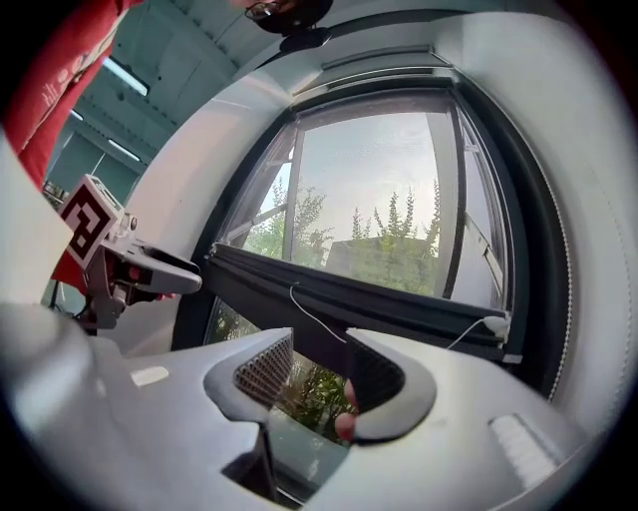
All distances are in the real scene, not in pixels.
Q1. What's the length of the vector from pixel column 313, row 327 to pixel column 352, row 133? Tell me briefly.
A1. 28.0 inches

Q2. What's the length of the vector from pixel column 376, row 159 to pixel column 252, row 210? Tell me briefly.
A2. 20.1 inches

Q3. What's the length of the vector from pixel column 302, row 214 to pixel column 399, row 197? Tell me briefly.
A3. 16.0 inches

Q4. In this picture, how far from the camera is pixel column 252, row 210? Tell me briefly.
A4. 21.5 inches or so.

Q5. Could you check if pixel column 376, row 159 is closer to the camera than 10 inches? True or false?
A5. False.

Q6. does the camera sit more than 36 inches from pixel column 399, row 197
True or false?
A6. False.

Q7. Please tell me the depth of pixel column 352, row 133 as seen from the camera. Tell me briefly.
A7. Approximately 20.8 inches.

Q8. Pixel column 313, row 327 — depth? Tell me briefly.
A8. It's roughly 8.3 inches from the lens.

